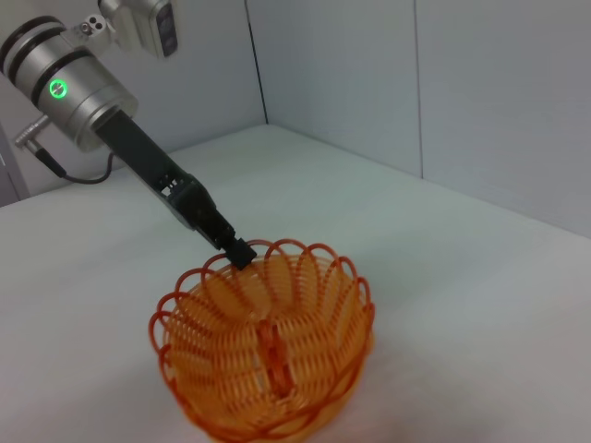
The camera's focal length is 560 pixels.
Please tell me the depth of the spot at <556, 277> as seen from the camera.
About 0.451 metres.
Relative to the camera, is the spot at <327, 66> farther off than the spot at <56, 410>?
Yes.
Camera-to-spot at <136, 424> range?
About 0.377 metres.
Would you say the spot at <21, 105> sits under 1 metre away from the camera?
Yes.
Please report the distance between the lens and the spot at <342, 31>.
About 0.696 metres.
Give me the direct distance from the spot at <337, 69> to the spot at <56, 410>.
About 0.521 metres.
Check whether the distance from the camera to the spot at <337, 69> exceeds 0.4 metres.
Yes.
